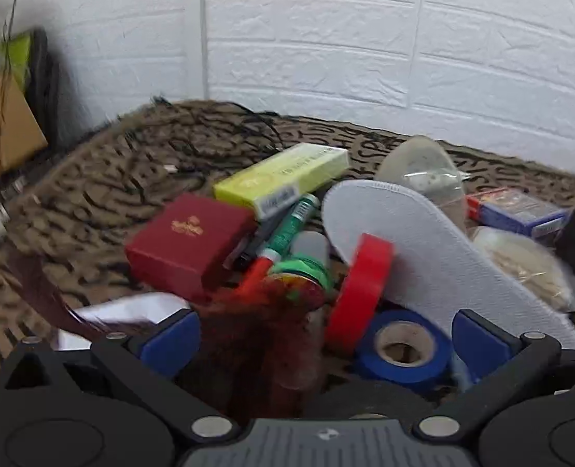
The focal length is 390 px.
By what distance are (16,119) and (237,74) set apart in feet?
1.171

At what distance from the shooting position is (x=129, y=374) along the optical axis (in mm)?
78

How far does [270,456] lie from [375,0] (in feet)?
1.745

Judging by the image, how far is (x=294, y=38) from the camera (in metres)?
0.508

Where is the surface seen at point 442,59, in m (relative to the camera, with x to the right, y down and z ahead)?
(0.207, -0.238, 0.462)

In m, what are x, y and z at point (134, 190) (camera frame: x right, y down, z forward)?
(-0.139, -0.038, 0.332)

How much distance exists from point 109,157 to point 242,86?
0.911 feet

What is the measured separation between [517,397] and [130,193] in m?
0.330

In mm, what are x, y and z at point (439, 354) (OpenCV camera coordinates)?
(80, 65, 189)

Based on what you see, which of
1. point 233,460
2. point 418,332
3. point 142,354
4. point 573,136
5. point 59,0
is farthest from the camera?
point 59,0

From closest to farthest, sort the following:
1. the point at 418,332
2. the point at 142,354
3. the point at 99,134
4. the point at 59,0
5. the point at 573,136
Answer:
1. the point at 142,354
2. the point at 418,332
3. the point at 99,134
4. the point at 573,136
5. the point at 59,0

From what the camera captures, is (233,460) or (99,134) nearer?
(233,460)

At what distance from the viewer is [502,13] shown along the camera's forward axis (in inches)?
15.49

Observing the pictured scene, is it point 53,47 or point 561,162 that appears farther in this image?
point 53,47

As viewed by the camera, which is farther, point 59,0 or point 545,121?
point 59,0

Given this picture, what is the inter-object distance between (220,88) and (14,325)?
48.5 centimetres

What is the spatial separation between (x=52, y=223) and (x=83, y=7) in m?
0.515

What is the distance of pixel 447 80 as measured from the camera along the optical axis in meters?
0.476

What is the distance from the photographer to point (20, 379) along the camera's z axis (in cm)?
7.3

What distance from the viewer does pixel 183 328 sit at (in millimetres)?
116

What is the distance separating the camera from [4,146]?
0.444 meters

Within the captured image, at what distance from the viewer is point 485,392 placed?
0.066 meters

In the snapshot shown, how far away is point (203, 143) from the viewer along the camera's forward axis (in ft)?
1.369
